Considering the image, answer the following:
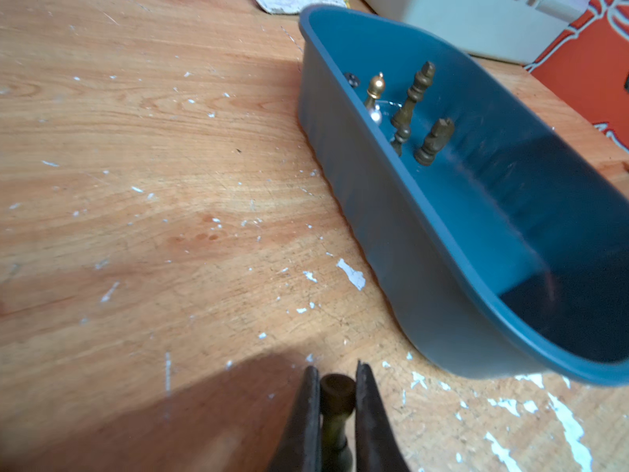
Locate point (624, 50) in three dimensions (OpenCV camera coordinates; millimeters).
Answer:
(589, -330, 446)

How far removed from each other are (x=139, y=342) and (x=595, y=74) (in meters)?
0.819

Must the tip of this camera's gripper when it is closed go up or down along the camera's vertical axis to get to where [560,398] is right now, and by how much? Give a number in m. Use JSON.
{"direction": "down", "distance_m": 0.038}

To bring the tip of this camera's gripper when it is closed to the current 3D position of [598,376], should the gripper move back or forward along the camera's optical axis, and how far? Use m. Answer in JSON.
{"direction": "back", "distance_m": 0.024}

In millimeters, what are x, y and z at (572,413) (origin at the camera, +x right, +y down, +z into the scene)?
(142, 92, 137)

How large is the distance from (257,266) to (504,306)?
0.106 m

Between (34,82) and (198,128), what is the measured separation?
0.296 feet

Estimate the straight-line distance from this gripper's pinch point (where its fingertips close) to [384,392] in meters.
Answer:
0.039

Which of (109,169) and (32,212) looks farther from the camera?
(109,169)

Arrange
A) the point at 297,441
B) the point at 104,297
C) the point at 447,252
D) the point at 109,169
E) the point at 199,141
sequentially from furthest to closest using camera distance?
the point at 199,141 > the point at 109,169 > the point at 104,297 > the point at 447,252 > the point at 297,441

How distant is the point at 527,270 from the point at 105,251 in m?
0.257

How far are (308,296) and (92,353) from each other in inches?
3.34

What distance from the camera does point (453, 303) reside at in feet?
0.301

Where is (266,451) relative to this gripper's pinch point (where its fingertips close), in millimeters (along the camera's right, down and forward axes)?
(-25, 26, 4)

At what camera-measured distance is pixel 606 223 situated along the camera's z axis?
0.154 meters

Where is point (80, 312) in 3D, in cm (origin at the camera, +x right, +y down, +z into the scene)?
(-9.0, 2.8, 11.0)

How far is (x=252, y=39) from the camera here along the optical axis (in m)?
0.268

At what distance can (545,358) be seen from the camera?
73 mm

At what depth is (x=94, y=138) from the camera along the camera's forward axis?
0.155m

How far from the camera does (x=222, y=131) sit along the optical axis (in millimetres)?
184

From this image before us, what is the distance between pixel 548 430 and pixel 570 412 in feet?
0.075

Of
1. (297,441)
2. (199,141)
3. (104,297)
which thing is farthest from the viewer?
(199,141)

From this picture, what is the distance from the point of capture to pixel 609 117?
48.1 cm

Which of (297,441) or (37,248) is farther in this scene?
(37,248)

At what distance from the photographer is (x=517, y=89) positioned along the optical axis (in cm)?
44.1

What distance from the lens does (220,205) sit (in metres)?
0.152
